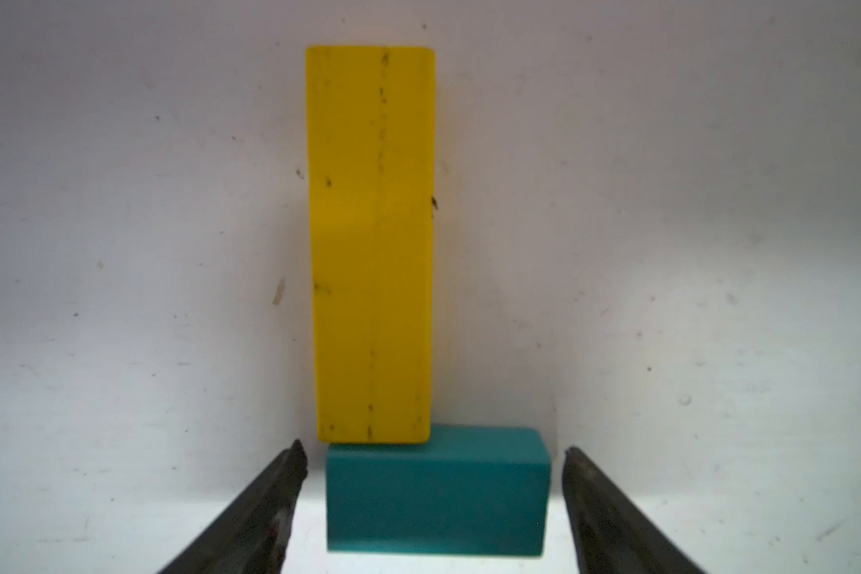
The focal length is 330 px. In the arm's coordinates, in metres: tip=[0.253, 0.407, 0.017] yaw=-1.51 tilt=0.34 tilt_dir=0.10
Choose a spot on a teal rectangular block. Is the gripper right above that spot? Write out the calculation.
Teal rectangular block: at (435, 489)
Going straight down, the gripper lands at: (426, 466)
Error right in the image ≈ 0.002 m
Error up in the image ≈ 0.000 m
Image right, in the arm's axes = (cos(yaw), sin(yaw)) = (cos(-1.51), sin(-1.51)) = (0.061, -0.998)
Image up, in the arm's axes = (-sin(yaw), cos(yaw)) = (0.998, 0.061)
Move = error right × image right + error up × image up = 0.002 × (0.061, -0.998) + 0.000 × (0.998, 0.061) = (0.000, -0.002) m
Goal = tip + move = (0.253, 0.407) + (0.000, -0.002) = (0.253, 0.405) m
Length of the move = √(0.000² + (-0.002)²) = 0.002 m
Lined up (within 0.02 m)? 0.002 < 0.02, so yes
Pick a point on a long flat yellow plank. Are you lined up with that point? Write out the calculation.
Long flat yellow plank: at (373, 241)
Going straight down, the gripper lands at: (426, 466)
Error right in the image ≈ -0.013 m
Error up in the image ≈ 0.060 m
Image right, in the arm's axes = (cos(yaw), sin(yaw)) = (cos(-1.51), sin(-1.51)) = (0.061, -0.998)
Image up, in the arm's axes = (-sin(yaw), cos(yaw)) = (0.998, 0.061)
Move = error right × image right + error up × image up = -0.013 × (0.061, -0.998) + 0.060 × (0.998, 0.061) = (0.059, 0.017) m
Goal = tip + move = (0.253, 0.407) + (0.059, 0.017) = (0.312, 0.424) m
Length of the move = √(0.059² + 0.017²) = 0.061 m
Lined up (within 0.02 m)? 0.061 ≥ 0.02, so no
